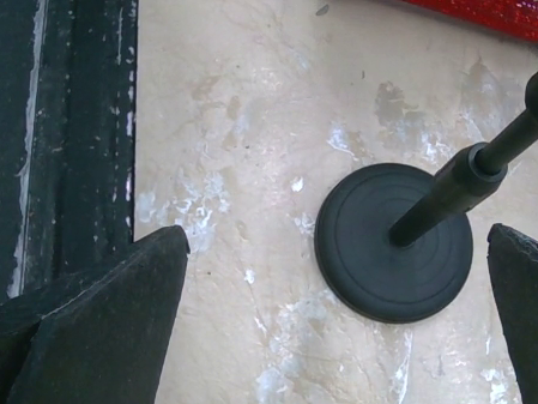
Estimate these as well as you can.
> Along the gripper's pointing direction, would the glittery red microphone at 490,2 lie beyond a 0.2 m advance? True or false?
True
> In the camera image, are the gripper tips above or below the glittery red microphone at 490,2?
Below
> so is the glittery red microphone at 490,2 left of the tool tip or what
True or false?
False
